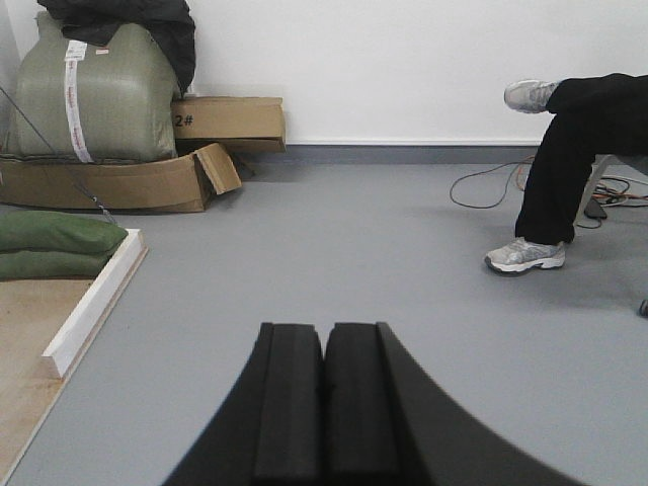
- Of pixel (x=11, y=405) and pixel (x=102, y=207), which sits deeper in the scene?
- Pixel (x=102, y=207)
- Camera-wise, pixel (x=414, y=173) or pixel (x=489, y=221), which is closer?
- Pixel (x=489, y=221)
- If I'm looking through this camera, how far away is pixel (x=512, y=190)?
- Approx. 2.35 m
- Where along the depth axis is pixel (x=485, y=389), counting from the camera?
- Approx. 1.29 m
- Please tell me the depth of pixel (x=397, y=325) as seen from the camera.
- Approx. 1.50 m
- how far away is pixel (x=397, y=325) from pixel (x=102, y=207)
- Approx. 1.21 m
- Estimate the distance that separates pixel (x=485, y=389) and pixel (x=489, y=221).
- Approx. 0.95 m
